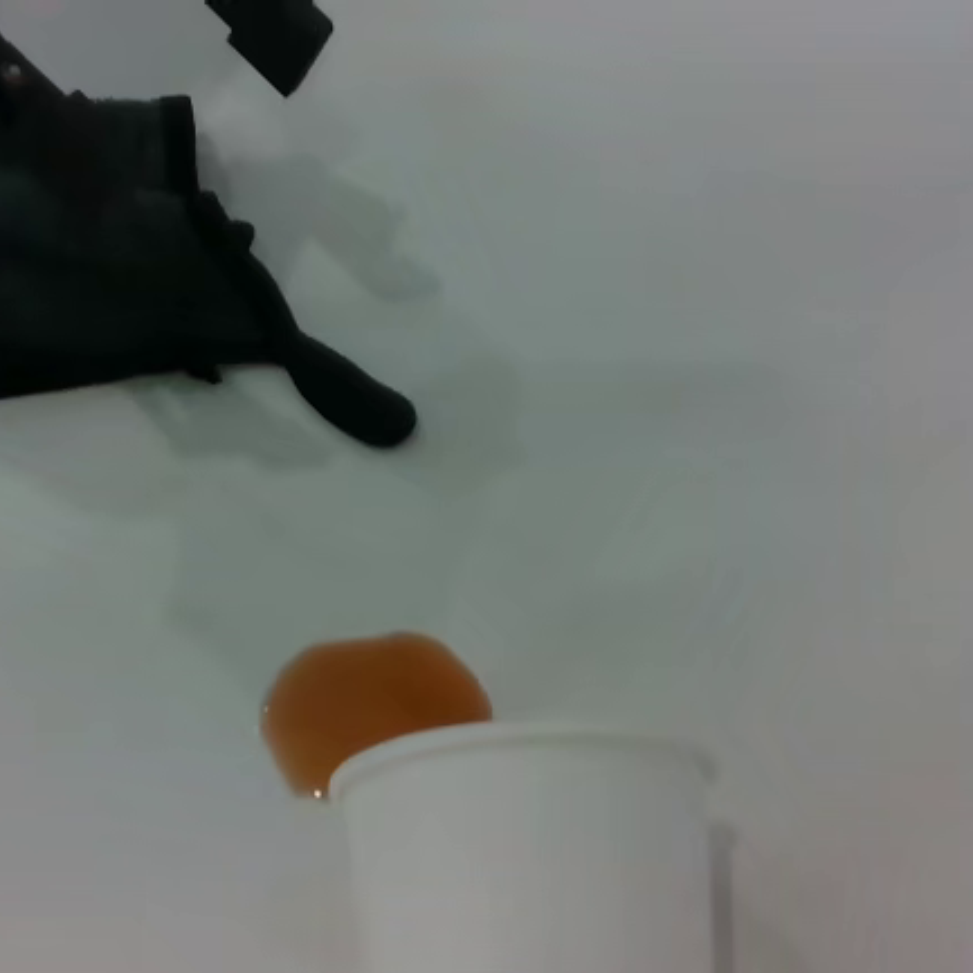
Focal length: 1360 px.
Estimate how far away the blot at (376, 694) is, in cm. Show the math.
Real span: about 4.7 cm
Opposite edges: (267, 745), (457, 657)
Span in the image = sqrt((457 - 267)^2 + (745 - 657)^2) = 209 px
Distance = focal length * real span / span in the image = 1360 * 4.7 / 209 = 30.6 cm
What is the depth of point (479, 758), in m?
0.23
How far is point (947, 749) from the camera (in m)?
0.30
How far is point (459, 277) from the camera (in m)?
0.37
